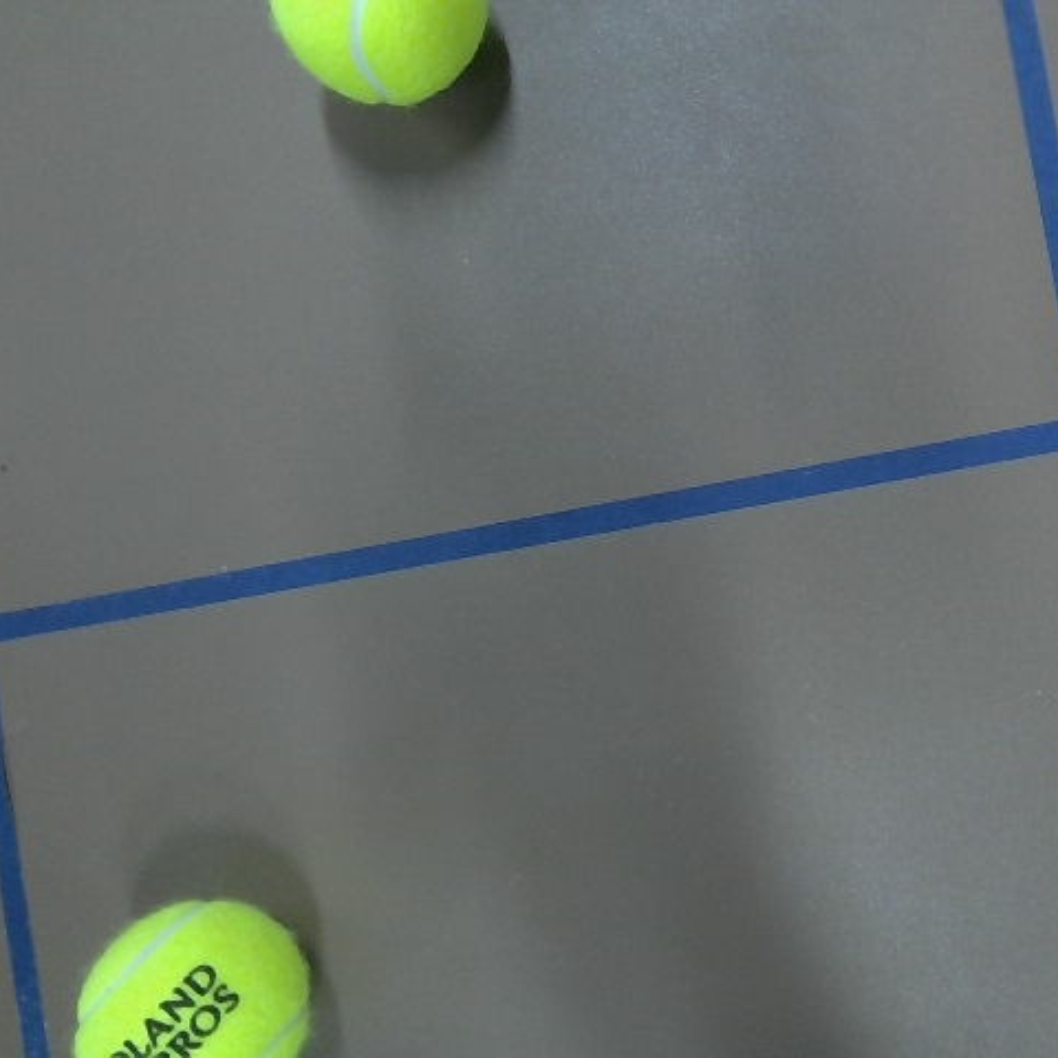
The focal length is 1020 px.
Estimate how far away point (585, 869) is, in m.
0.351
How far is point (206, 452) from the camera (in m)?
0.368
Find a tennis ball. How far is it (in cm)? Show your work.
Location: (201, 979)
Opposite edges: (87, 979), (307, 979)
Span in the image = 307 − 87 = 220 px
Physical span ≈ 6.5 cm
Distance from the camera = focal length × physical span ÷ span in the image = 1020 × 6.5 ÷ 220 = 30.1 cm
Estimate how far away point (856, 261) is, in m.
0.344
